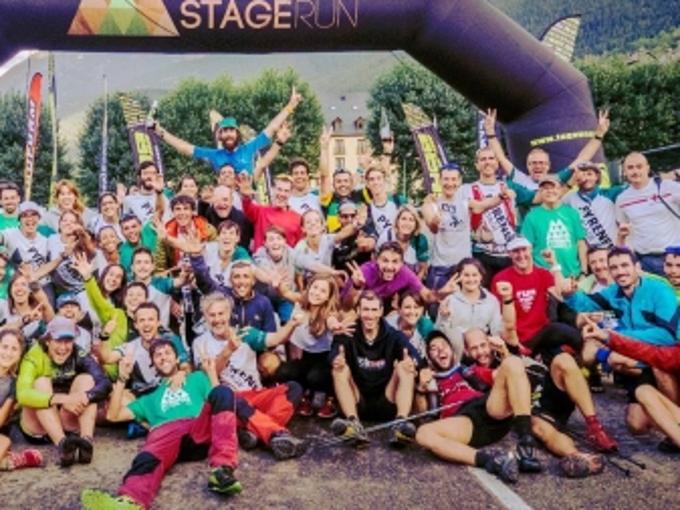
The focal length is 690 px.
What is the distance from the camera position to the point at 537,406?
5378mm

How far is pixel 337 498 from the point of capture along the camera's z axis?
13.8 feet

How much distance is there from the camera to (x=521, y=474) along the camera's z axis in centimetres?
461

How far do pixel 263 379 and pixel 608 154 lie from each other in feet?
108

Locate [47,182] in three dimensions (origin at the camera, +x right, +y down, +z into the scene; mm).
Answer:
(-15129, -3745, 34238)

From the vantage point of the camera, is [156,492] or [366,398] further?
[366,398]

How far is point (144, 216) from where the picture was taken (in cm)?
765

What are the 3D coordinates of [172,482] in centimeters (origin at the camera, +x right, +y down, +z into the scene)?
(-109, 147, 443)

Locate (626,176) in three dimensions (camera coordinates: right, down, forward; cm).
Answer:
(272, -76, 692)

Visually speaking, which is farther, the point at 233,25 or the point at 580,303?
the point at 233,25

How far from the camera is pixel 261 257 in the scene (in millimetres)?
6627

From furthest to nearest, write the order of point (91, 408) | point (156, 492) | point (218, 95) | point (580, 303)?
1. point (218, 95)
2. point (580, 303)
3. point (91, 408)
4. point (156, 492)

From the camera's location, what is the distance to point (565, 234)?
7032 millimetres

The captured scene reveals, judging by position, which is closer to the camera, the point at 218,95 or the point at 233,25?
the point at 233,25

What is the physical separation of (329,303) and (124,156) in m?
30.0

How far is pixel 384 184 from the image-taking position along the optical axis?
289 inches

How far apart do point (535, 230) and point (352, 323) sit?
2494mm

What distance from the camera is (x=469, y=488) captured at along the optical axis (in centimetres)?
440

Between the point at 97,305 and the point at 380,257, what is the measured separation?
2.51 m

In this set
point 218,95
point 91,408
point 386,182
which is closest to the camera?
point 91,408

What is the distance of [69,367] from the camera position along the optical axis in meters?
5.37

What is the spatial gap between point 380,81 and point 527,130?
2611cm

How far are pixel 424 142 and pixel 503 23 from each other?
7111 mm
